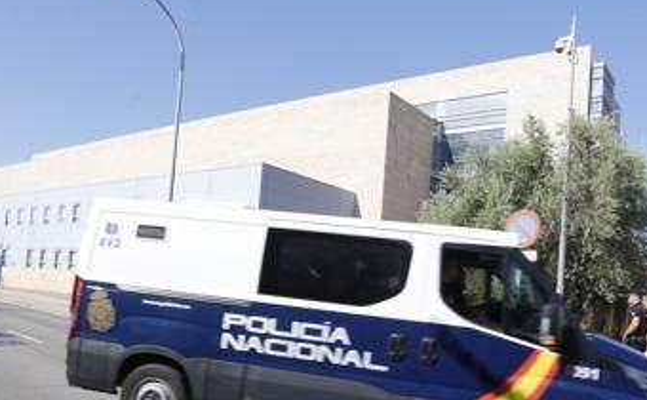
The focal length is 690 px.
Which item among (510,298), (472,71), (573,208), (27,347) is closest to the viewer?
(510,298)

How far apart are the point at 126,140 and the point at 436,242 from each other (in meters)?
55.1

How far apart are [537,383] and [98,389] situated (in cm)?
415

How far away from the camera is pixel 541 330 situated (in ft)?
18.4

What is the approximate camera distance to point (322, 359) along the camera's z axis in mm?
5945

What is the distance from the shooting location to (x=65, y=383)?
896 cm

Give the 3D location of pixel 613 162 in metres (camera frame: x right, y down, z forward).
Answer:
(6.98, -0.87, 16.80)

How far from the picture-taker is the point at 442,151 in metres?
46.9

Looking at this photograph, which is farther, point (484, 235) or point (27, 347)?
point (27, 347)

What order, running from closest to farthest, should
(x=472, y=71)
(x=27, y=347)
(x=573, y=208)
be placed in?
(x=27, y=347) → (x=573, y=208) → (x=472, y=71)

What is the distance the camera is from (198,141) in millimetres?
51074

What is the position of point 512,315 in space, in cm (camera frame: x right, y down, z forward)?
(158, 97, 572)

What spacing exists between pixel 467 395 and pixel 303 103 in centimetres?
4004

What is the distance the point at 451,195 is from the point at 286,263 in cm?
1472

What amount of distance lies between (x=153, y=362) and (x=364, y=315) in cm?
218

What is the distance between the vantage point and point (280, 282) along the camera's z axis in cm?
615

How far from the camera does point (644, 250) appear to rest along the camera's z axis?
1698 centimetres

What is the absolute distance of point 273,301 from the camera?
20.0 feet

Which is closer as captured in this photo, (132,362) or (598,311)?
(132,362)

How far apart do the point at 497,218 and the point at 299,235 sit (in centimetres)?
1246

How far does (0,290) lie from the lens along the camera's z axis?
1674 inches

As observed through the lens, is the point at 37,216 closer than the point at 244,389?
No

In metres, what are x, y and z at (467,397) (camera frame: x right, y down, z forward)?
(1.20, 1.64, 5.64)
